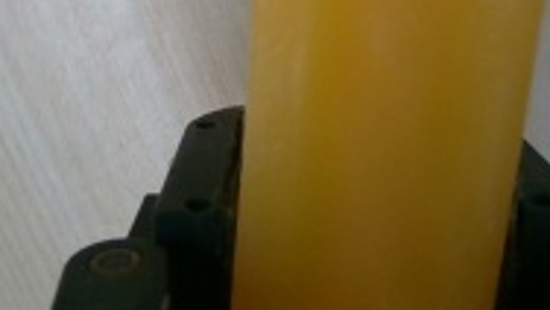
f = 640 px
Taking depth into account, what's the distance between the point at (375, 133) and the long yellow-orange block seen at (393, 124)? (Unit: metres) 0.002
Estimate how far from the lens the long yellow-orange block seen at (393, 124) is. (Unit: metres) 0.066
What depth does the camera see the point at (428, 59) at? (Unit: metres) 0.064
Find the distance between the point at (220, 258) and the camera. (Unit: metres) 0.079
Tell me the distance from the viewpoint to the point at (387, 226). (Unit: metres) 0.069
